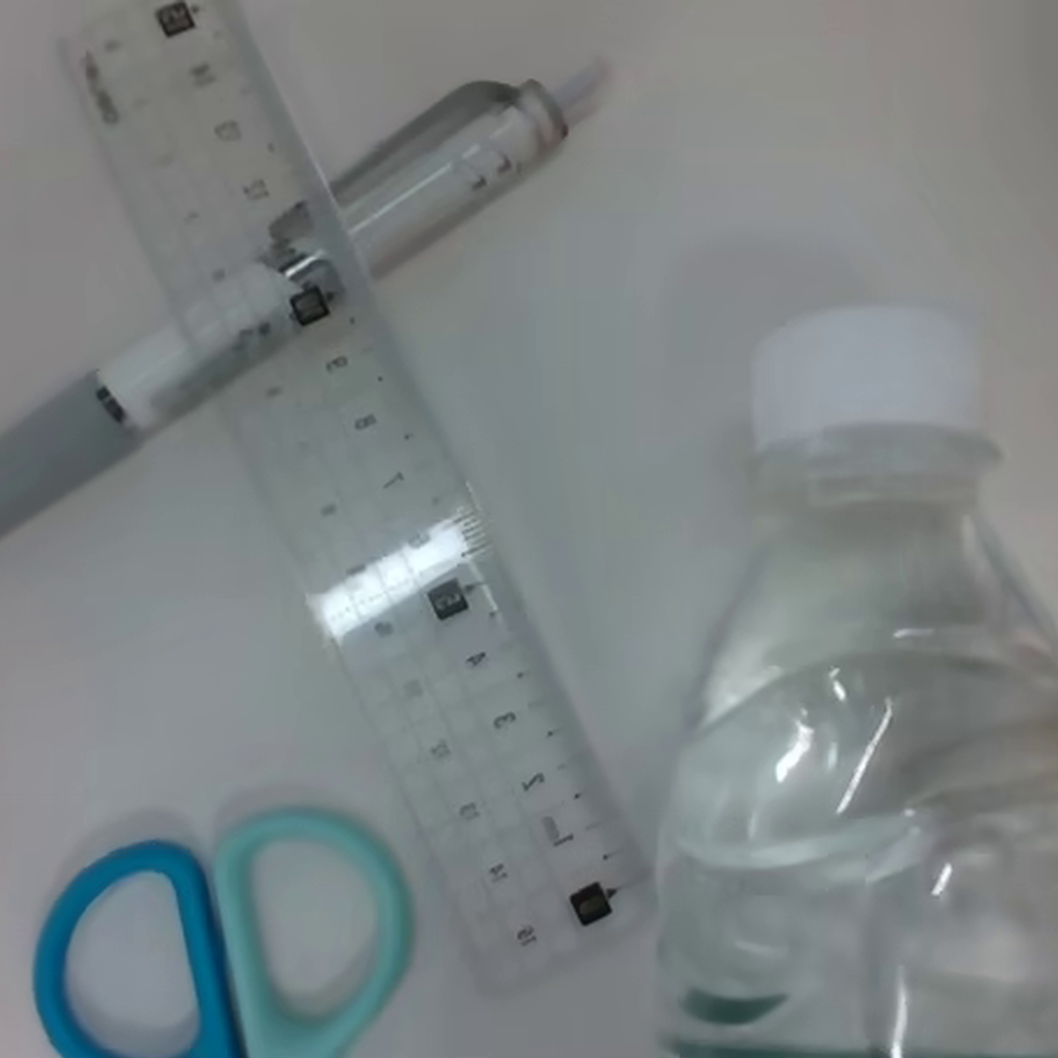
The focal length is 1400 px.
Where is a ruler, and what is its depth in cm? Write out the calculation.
Location: (363, 488)
Opposite edges: (273, 518), (442, 441)
Apparent size = √((442 - 273)² + (518 - 441)²) = 186 px
Real size ≈ 2.9 cm
Distance = focal length · real size / apparent size = 1400 · 2.9 / 186 = 21.8 cm
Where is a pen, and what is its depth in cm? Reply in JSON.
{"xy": [404, 196], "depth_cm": 22.6}
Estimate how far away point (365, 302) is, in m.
0.223
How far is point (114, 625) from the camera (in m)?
0.216
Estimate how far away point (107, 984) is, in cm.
20.6
